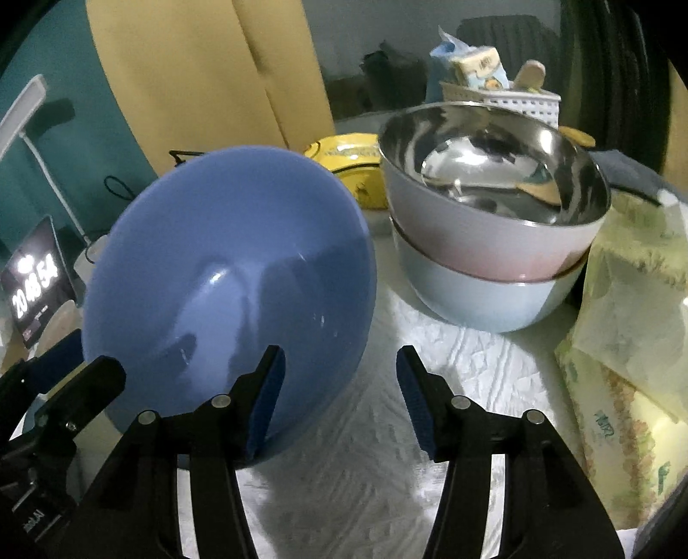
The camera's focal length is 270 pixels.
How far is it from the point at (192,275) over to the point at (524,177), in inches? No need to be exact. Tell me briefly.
The Euclidean distance from the point at (192,275) to the point at (524,177) measures 9 in.

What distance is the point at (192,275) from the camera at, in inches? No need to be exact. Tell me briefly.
The depth of the point at (192,275) is 7 in.

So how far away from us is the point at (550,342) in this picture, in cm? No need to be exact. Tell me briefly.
The range from the camera to the point at (550,342) is 12 cm.

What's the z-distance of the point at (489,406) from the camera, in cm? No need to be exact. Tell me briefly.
The point at (489,406) sits 11 cm from the camera.

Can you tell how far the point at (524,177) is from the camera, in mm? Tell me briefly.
The point at (524,177) has a depth from the camera of 111 mm.

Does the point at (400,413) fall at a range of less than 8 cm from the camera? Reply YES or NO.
NO

